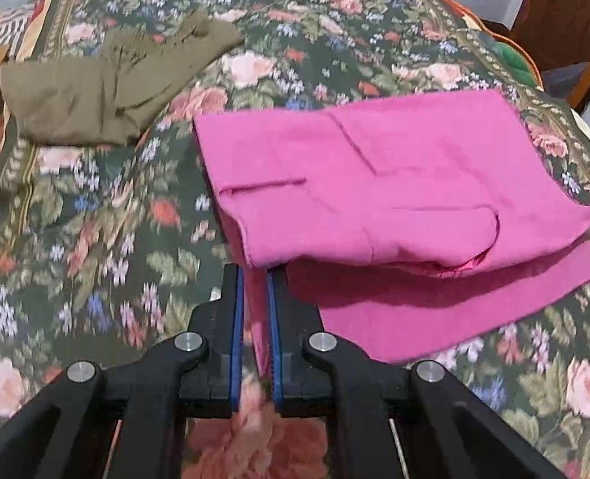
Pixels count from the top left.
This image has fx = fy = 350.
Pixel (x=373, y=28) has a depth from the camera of 45.0 cm.
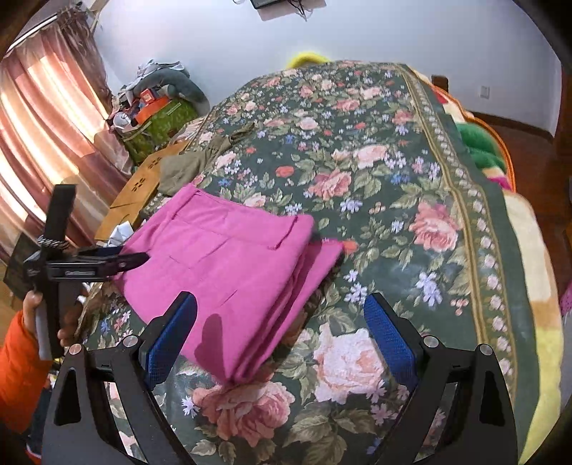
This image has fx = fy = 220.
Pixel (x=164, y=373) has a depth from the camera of 6.7 cm.
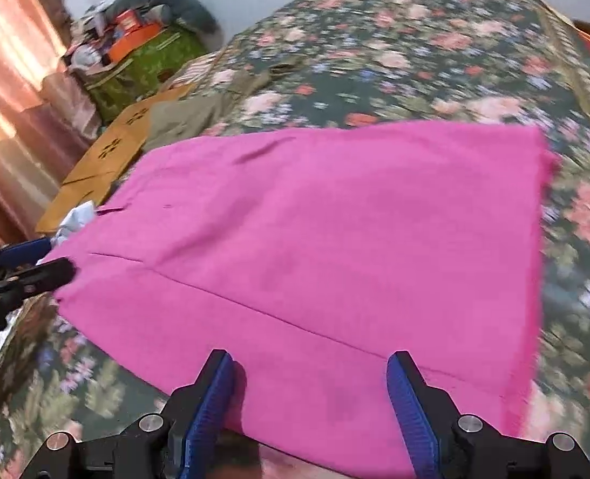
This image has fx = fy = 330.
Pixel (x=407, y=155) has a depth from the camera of 20.1 cm.
